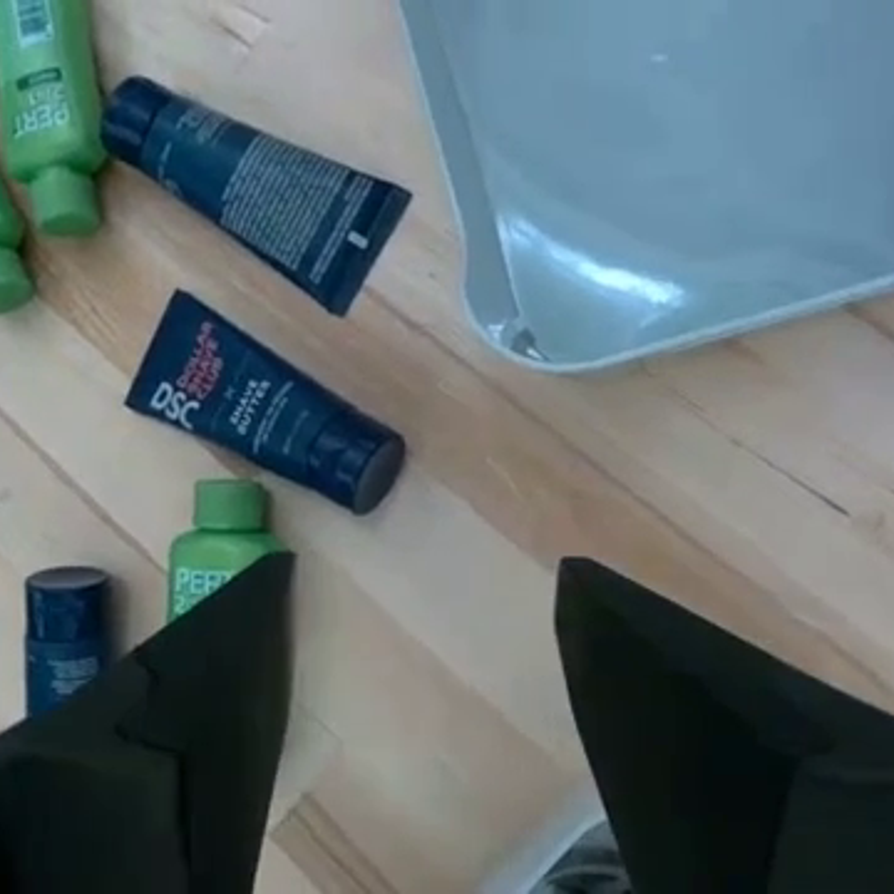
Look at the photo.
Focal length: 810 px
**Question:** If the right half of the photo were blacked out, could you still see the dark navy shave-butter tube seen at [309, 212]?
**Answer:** yes

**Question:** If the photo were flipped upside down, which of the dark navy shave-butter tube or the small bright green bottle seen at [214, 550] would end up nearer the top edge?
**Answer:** the small bright green bottle

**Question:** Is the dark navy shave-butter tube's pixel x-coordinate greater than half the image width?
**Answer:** no

